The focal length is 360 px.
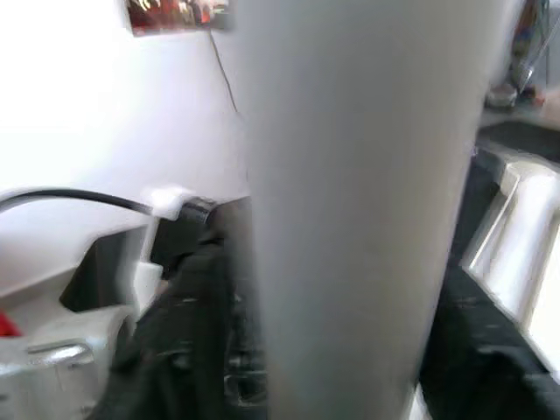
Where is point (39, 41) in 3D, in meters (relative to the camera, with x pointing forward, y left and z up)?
(0.767, 0.511, 0.349)

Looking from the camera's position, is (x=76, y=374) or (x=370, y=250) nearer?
(x=370, y=250)

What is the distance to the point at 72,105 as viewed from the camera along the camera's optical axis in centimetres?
81.0

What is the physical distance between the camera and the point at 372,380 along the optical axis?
0.210ft

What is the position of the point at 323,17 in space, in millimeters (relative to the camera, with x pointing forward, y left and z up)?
(45, -6, 24)

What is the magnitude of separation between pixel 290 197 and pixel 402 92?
0.022m

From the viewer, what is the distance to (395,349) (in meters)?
0.062

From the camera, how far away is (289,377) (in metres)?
0.068

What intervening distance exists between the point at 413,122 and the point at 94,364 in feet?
0.522

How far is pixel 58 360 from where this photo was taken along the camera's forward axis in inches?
5.78

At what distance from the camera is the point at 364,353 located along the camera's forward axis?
0.200 ft

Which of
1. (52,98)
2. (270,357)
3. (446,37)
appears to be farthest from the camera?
(52,98)

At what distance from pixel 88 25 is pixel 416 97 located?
950mm

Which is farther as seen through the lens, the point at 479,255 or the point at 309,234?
the point at 479,255

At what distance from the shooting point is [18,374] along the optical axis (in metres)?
0.145

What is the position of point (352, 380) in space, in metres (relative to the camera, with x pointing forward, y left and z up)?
(0.064, -0.013, -0.031)

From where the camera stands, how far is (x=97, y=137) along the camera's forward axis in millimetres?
837

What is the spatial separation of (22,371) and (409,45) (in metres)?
0.178

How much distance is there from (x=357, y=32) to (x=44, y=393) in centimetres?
17.1

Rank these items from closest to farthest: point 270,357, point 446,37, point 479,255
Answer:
point 446,37 → point 270,357 → point 479,255

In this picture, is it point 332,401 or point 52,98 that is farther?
point 52,98

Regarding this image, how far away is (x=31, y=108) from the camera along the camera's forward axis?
0.781m
